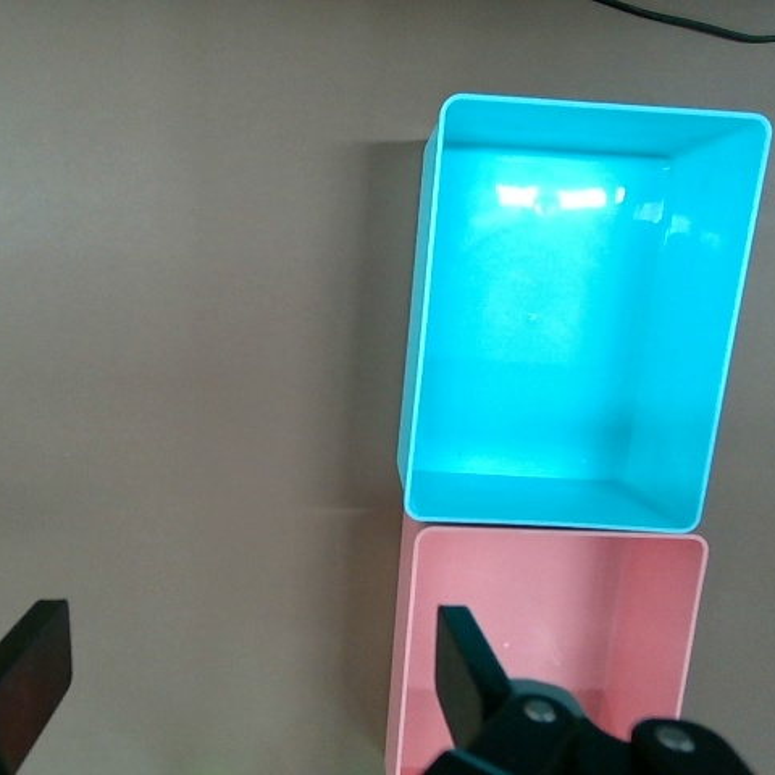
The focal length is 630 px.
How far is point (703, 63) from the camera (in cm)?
52.8
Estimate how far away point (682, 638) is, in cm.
51.9
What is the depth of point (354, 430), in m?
0.585
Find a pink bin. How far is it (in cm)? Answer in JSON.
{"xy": [588, 612], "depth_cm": 61.7}
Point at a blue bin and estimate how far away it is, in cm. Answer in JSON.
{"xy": [588, 226], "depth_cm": 55.3}
